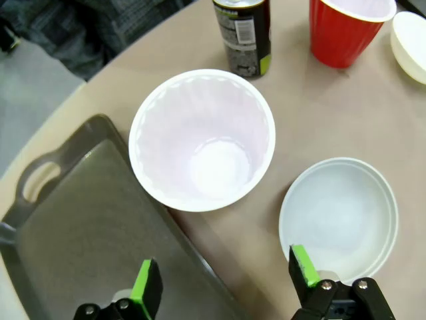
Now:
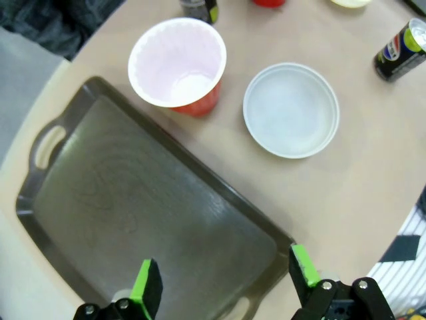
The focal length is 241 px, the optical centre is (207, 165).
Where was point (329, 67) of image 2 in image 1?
[389, 159]
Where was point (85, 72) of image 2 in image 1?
[91, 107]
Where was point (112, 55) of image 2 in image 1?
[127, 95]
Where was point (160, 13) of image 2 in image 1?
[195, 53]
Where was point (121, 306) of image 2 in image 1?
on the gripper
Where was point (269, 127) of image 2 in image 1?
[306, 234]
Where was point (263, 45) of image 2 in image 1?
[318, 120]
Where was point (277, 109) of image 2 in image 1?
[320, 211]
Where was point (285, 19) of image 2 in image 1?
[348, 89]
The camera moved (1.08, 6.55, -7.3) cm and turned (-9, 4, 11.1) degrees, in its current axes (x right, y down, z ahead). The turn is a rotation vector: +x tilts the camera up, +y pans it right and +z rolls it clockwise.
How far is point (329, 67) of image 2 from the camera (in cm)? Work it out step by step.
Match in image 1: (389, 159)
Lens distortion: too large to triangulate
Depth by eye ≈ 32.4 cm
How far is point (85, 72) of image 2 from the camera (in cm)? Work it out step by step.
Match in image 1: (91, 107)
Lens distortion: too large to triangulate
Depth by eye ≈ 33.1 cm
